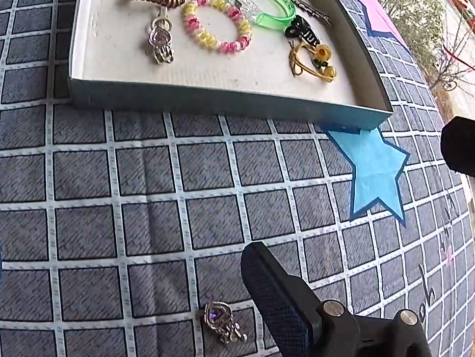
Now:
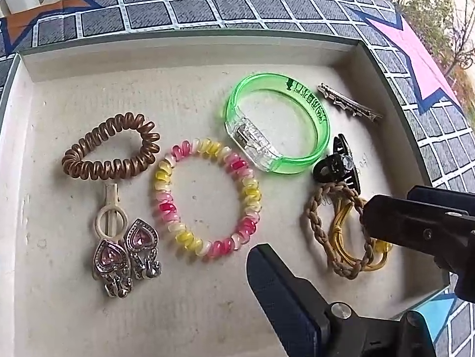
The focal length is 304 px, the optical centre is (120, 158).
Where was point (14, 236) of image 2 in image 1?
[86, 31]
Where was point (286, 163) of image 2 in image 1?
[267, 17]
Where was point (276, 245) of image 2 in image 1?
[262, 57]
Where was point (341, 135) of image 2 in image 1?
[302, 15]
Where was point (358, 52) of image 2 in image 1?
out of view
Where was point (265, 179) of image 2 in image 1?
[252, 26]
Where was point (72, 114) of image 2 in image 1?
out of view
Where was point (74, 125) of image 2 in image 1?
out of view
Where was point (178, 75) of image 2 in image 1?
out of view
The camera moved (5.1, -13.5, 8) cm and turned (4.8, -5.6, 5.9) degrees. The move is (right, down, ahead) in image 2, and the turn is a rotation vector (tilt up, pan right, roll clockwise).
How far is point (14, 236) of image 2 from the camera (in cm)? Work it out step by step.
In image 1: (86, 31)
Lens distortion: too large to triangulate
Depth ≈ 17.5 cm
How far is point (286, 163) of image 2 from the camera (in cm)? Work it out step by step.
In image 1: (267, 17)
Lens distortion: too large to triangulate
Depth ≈ 16.4 cm
